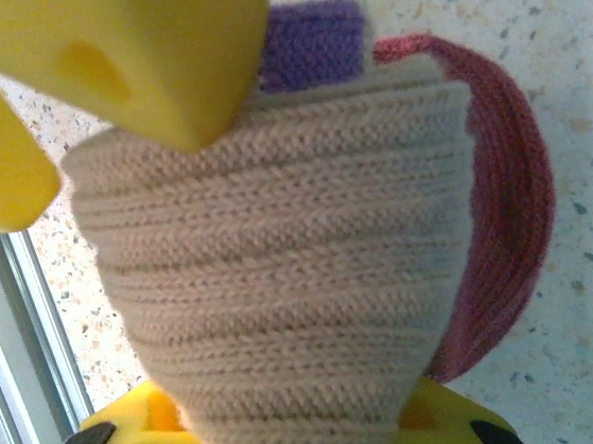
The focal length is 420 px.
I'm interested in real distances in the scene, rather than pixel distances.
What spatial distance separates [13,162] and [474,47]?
0.308 ft

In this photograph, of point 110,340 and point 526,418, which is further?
point 110,340

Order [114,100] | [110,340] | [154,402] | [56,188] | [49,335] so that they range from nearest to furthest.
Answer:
[114,100] → [154,402] → [56,188] → [110,340] → [49,335]

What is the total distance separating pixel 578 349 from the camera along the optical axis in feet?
0.288

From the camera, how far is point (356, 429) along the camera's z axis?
4.6 cm

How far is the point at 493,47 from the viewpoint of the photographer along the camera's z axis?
0.266 feet

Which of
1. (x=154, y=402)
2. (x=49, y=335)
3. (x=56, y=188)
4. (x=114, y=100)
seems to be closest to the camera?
(x=114, y=100)

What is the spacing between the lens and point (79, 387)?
0.165 m

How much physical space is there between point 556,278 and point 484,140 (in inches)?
1.31

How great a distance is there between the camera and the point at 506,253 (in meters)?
0.084

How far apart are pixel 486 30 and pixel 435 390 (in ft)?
0.224

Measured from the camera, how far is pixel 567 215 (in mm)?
83

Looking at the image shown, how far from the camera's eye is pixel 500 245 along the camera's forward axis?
8.3cm

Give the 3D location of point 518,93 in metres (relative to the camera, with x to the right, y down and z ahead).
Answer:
(0.043, -0.025, 0.080)

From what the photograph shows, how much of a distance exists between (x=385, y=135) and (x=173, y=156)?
2.3 centimetres

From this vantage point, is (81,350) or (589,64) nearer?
(589,64)

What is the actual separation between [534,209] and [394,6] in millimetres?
50

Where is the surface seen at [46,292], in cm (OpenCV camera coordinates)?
(-10.0, 2.8, 16.3)

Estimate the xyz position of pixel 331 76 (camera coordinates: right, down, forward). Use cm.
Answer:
(0.4, -1.6, 4.5)

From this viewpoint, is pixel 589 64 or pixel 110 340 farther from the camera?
pixel 110 340

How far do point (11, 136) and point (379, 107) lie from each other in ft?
0.242

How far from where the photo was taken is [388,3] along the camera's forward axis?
0.282 feet

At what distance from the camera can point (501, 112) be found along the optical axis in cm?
7.9
